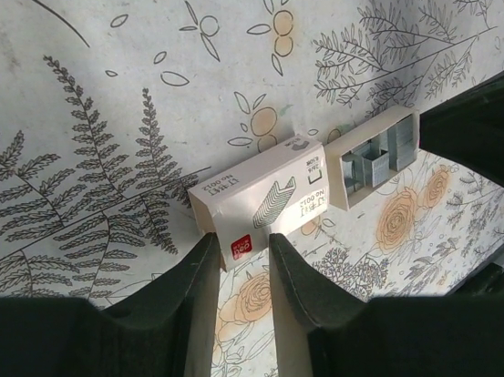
[request] For alignment with the white box located at (259, 200), what lateral step should the arm take? Use centimetres.
[reply] right 0.5
[request] How far in front of the tool tip does the white box located at (259, 200) sit along the approach axis, ignoring sideways offset? Use centimetres. Number only.
[reply] 0.5
